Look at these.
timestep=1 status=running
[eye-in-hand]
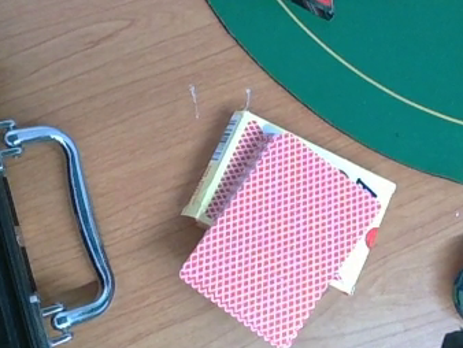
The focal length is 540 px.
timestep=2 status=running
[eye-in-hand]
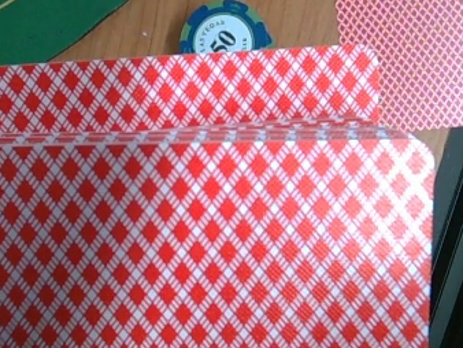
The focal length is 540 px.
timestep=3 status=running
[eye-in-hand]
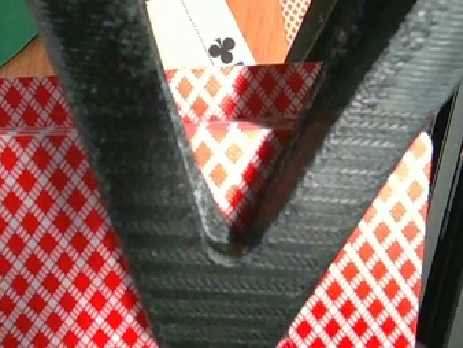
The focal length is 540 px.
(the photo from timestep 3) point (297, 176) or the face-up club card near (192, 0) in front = point (297, 176)
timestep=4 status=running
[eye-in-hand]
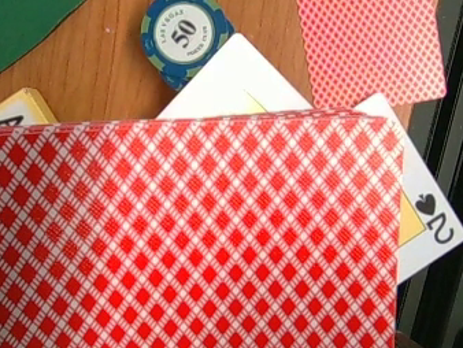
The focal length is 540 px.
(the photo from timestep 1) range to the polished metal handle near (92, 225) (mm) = 280
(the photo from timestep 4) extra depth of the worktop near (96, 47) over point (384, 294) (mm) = 181
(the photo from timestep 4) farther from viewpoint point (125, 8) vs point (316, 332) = point (125, 8)
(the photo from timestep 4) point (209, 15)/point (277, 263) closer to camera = point (277, 263)
